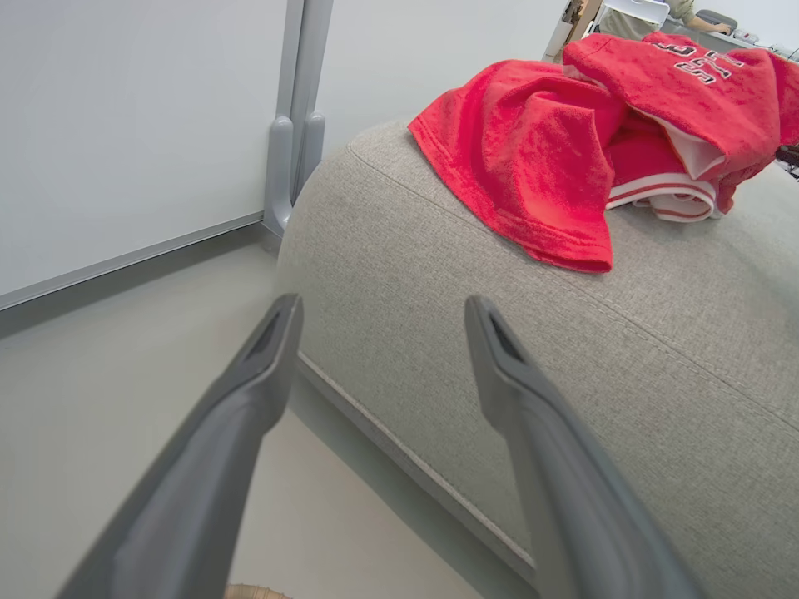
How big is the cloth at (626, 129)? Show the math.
Actual size ≈ 23.2 cm
Endpoints: (469, 207), (775, 56)
Apparent size = √((775 − 469)² + (207 − 56)²) = 341 px
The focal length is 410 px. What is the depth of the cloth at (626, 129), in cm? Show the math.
Distance = focal length × actual size / apparent size = 410 × 23.2 / 341 = 27.9 cm
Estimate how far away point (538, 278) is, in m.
0.273
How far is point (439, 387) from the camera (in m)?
0.319
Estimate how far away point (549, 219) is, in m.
0.271
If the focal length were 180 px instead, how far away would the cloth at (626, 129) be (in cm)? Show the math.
Distance = focal length × actual size / apparent size = 180 × 23.2 / 341 = 12.2 cm
